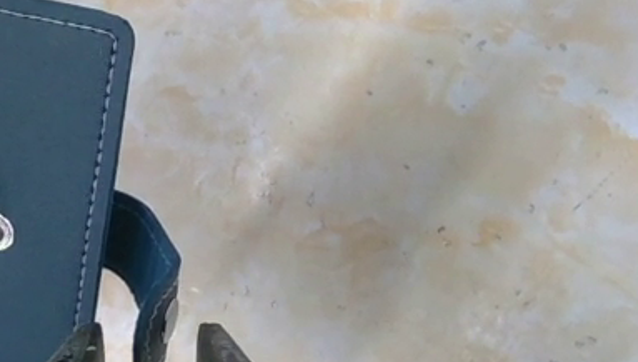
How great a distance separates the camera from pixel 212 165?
0.33m

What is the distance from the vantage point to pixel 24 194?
0.15m

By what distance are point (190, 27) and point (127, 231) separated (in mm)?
206

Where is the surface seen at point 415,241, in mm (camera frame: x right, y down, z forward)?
(36, 23, 289)

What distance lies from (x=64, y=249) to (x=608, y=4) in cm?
22.2

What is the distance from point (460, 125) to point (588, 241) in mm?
62

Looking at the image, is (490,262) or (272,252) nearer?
(490,262)

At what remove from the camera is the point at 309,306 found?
0.972 ft

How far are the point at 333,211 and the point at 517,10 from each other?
0.335ft

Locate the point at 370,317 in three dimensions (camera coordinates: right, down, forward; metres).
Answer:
(0.019, 0.053, 0.287)

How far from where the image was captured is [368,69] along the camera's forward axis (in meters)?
0.31

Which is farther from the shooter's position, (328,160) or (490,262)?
(328,160)

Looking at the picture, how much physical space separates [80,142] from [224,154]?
181 millimetres

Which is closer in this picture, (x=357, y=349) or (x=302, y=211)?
(x=357, y=349)

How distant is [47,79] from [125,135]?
209 mm

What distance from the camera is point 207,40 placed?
1.130 feet

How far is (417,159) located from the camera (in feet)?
0.97

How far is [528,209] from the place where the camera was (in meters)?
0.28

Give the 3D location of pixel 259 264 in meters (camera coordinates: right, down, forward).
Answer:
(-0.026, 0.036, 0.308)

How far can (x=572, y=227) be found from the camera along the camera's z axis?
0.895 ft

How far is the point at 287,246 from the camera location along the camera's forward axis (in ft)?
1.00
